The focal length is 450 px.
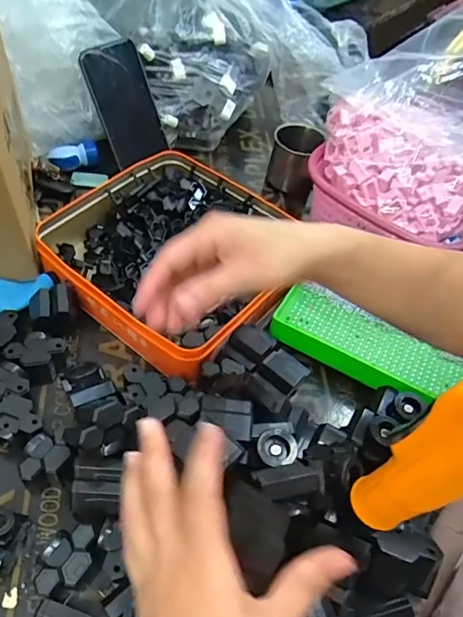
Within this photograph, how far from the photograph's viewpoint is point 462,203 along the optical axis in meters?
0.568

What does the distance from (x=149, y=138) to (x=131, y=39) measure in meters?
0.119

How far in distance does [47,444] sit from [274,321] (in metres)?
0.258

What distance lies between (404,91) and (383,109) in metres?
0.027

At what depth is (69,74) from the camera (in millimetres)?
592

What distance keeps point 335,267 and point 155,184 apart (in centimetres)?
32.6

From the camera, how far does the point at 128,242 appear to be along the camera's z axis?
519 millimetres

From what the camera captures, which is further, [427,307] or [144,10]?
[144,10]

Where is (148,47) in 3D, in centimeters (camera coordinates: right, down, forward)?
(-11.2, -33.8, 63.6)

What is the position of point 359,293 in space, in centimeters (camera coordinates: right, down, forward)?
(9.3, -0.8, 34.8)

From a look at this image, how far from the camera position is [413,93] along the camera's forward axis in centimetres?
57.9

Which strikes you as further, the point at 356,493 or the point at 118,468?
the point at 118,468

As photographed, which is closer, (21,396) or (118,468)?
(118,468)

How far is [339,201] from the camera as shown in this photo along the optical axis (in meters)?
0.569

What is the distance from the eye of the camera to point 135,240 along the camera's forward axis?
0.529 m

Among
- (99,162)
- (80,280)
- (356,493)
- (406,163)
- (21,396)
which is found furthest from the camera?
(99,162)

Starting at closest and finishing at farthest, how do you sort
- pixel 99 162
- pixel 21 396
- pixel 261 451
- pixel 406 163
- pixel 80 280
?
1. pixel 261 451
2. pixel 21 396
3. pixel 80 280
4. pixel 406 163
5. pixel 99 162

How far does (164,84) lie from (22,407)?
0.494 meters

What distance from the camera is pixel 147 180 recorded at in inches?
23.34

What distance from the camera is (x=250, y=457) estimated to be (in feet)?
1.110

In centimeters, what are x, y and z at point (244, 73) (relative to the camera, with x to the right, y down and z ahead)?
(1.3, -32.9, 70.1)

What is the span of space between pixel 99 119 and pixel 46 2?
0.132 meters

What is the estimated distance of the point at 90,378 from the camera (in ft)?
1.325
